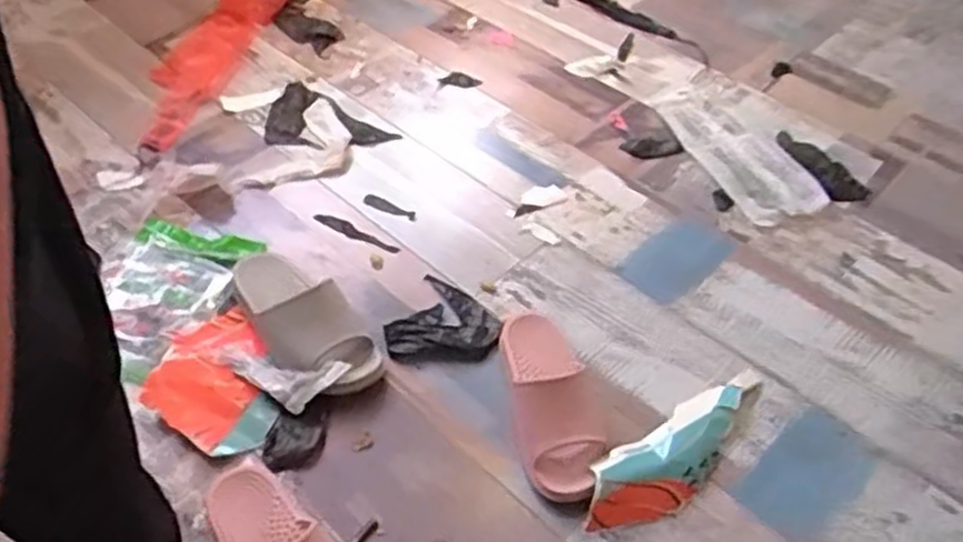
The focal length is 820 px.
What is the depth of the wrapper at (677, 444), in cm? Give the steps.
Edge pixels: (591, 501), (762, 383)
True size parallel to the image plane ≈ 22.8 cm
Apparent size = √((762 - 591)² + (501 - 383)²) = 208 px
Depth = focal length · true size / apparent size = 820 · 22.8 / 208 = 89.9 cm
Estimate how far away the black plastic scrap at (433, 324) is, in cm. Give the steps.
Edge pixels: (382, 327), (501, 327)
True size parallel to the image plane ≈ 15.0 cm
Apparent size = 501 - 382 = 119 px
Depth = focal length · true size / apparent size = 820 · 15.0 / 119 = 103.4 cm
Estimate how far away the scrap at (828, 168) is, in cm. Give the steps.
Edge pixels: (781, 131), (858, 201)
True size parallel to the image plane ≈ 15.5 cm
Apparent size = √((858 - 781)² + (201 - 131)²) = 104 px
Depth = focal length · true size / apparent size = 820 · 15.5 / 104 = 122.2 cm
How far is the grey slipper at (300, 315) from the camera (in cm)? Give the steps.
Edge pixels: (259, 254), (351, 394)
True size parallel to the image plane ≈ 20.8 cm
Apparent size = √((351 - 259)² + (394 - 254)²) = 168 px
Depth = focal length · true size / apparent size = 820 · 20.8 / 168 = 101.5 cm
